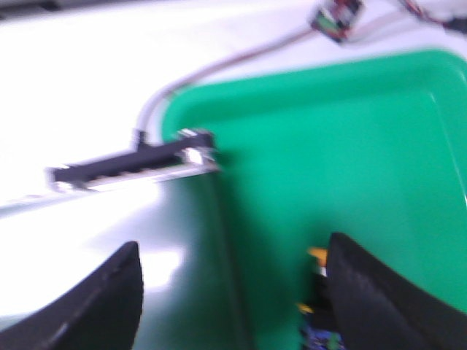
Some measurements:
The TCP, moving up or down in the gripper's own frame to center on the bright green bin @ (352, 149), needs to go 2.2 cm down.
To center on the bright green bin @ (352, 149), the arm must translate right.
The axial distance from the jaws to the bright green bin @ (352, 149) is 19.1 cm.
